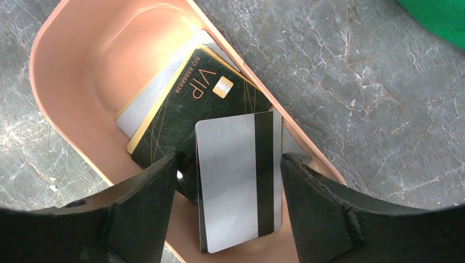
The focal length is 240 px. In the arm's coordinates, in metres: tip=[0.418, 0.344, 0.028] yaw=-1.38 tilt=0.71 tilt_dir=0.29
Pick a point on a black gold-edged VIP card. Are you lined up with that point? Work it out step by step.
Black gold-edged VIP card: pixel (209, 92)
Where the gripper would land if it went straight down: (228, 158)
Error right in the image ≈ -0.011 m
Error up in the image ≈ 0.041 m
Image right, in the arm's axes = (cos(yaw), sin(yaw)) = (cos(-1.38), sin(-1.38)) = (0.190, -0.982)
Image up, in the arm's axes = (-sin(yaw), cos(yaw)) = (0.982, 0.190)
Move = error right × image right + error up × image up = -0.011 × (0.190, -0.982) + 0.041 × (0.982, 0.190) = (0.038, 0.019) m
Goal = tip + move = (0.418, 0.344) + (0.038, 0.019) = (0.456, 0.363) m
Length of the move = √(0.038² + 0.019²) = 0.042 m
Lined up (within 0.02 m)? 0.042 ≥ 0.02, so no
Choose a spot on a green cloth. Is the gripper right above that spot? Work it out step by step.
Green cloth: pixel (440, 13)
Where the gripper would land if it went straight down: (228, 158)
Error right in the image ≈ 0.104 m
Error up in the image ≈ 0.079 m
Image right, in the arm's axes = (cos(yaw), sin(yaw)) = (cos(-1.38), sin(-1.38)) = (0.190, -0.982)
Image up, in the arm's axes = (-sin(yaw), cos(yaw)) = (0.982, 0.190)
Move = error right × image right + error up × image up = 0.104 × (0.190, -0.982) + 0.079 × (0.982, 0.190) = (0.097, -0.087) m
Goal = tip + move = (0.418, 0.344) + (0.097, -0.087) = (0.515, 0.257) m
Length of the move = √(0.097² + (-0.087)²) = 0.130 m
Lined up (within 0.02 m)? 0.130 ≥ 0.02, so no
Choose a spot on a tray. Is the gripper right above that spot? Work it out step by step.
Tray: pixel (107, 41)
Where the gripper would land if it went straight down: (228, 158)
Error right in the image ≈ -0.080 m
Error up in the image ≈ 0.073 m
Image right, in the arm's axes = (cos(yaw), sin(yaw)) = (cos(-1.38), sin(-1.38)) = (0.190, -0.982)
Image up, in the arm's axes = (-sin(yaw), cos(yaw)) = (0.982, 0.190)
Move = error right × image right + error up × image up = -0.080 × (0.190, -0.982) + 0.073 × (0.982, 0.190) = (0.056, 0.092) m
Goal = tip + move = (0.418, 0.344) + (0.056, 0.092) = (0.474, 0.436) m
Length of the move = √(0.056² + 0.092²) = 0.108 m
Lined up (within 0.02 m)? 0.108 ≥ 0.02, so no
